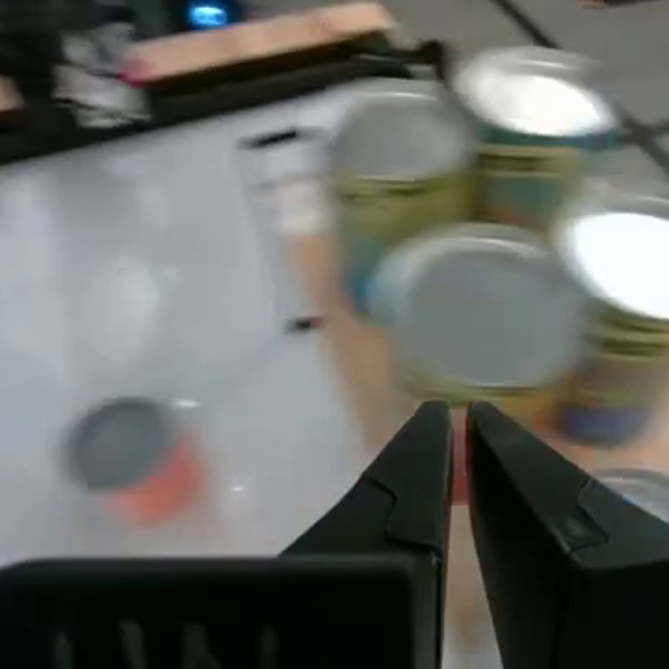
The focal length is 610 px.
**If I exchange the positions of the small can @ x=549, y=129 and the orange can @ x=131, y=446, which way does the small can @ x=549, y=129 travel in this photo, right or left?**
left

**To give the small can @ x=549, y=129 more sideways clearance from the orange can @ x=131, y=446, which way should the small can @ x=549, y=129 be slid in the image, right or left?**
right

